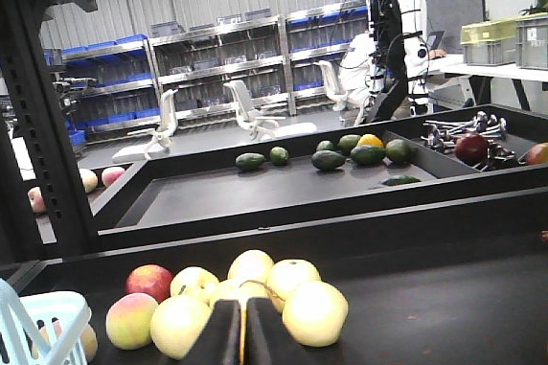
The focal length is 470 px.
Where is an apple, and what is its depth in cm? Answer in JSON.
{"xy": [129, 315], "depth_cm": 65.5}
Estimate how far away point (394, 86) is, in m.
2.418
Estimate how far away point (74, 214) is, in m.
0.875
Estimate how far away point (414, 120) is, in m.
1.566
